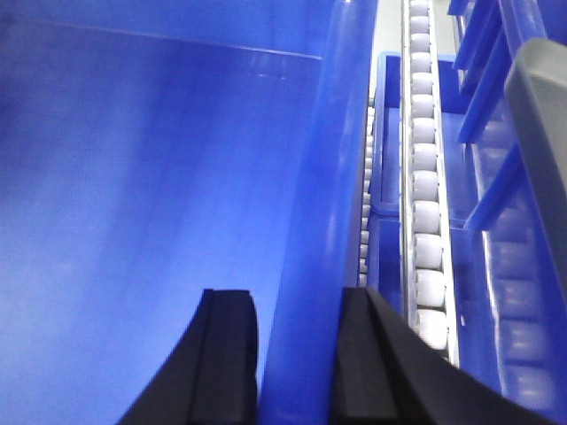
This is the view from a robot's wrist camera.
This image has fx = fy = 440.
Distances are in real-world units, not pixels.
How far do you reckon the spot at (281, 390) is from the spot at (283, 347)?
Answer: It comes to 1.0 centimetres.
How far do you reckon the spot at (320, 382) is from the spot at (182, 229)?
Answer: It comes to 21.6 centimetres.
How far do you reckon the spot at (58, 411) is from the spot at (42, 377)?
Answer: It comes to 2.1 centimetres.
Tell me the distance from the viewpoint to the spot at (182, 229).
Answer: It's about 29.0 centimetres away.
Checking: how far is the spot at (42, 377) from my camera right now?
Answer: The spot at (42, 377) sits about 25.1 centimetres away.
